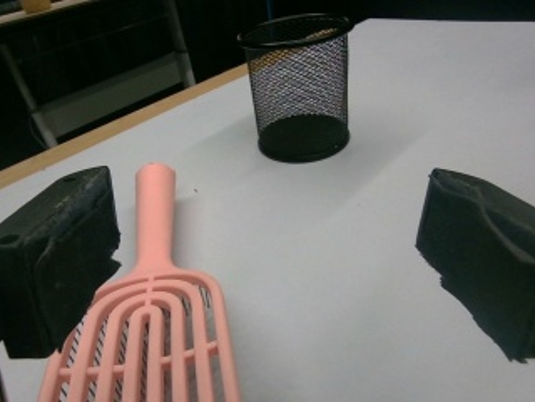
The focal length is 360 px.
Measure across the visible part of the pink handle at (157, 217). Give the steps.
Actual size: about 2.2 cm
Endpoints: (137, 217), (172, 218)
Apparent size = sqrt((172 - 137)^2 + (218 - 217)^2) = 35 px
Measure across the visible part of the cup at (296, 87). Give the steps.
Actual size: about 7.5 cm
Endpoints: (251, 87), (346, 87)
Apparent size = 346 - 251 = 95 px
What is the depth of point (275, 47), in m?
0.254
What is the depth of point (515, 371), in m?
0.148
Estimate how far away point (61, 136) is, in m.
1.620
